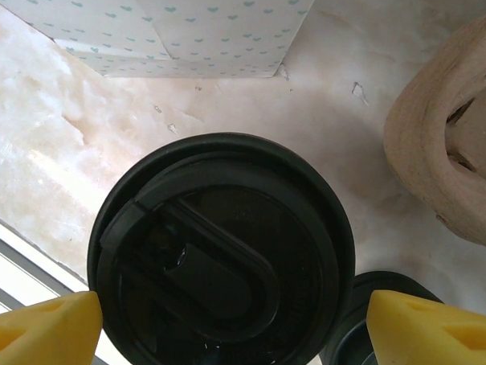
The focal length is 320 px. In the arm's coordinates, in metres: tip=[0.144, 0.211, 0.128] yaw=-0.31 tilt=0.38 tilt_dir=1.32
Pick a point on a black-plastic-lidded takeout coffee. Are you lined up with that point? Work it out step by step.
Black-plastic-lidded takeout coffee: pixel (221, 250)
Going straight down, the gripper lands at: (235, 298)
Gap right in the image ≈ -0.004 m
Gap up in the image ≈ 0.016 m
Image right, in the arm's axes = (cos(yaw), sin(yaw)) = (cos(-0.31), sin(-0.31)) = (0.952, -0.305)
Image up, in the arm's axes = (-sin(yaw), cos(yaw)) = (0.305, 0.952)
Move = gap right × image right + gap up × image up = -0.004 × (0.952, -0.305) + 0.016 × (0.305, 0.952) = (0.001, 0.016) m
Goal = tip + move = (0.144, 0.211) + (0.001, 0.016) = (0.145, 0.227) m
Length of the move = √(0.001² + 0.016²) = 0.016 m
Lined up (within 0.02 m)? 0.016 < 0.02, so yes
